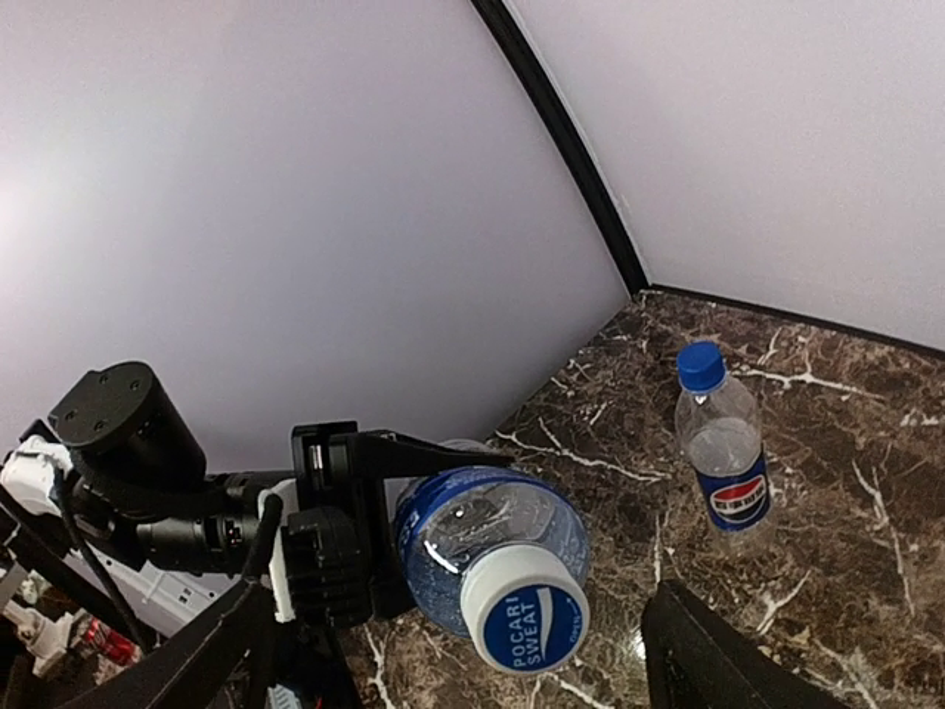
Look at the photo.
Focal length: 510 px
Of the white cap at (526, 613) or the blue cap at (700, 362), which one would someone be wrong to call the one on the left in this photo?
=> the blue cap
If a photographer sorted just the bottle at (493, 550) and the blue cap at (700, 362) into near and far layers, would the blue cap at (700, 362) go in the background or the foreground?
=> the background
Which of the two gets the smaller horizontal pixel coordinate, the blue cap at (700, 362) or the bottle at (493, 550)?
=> the bottle
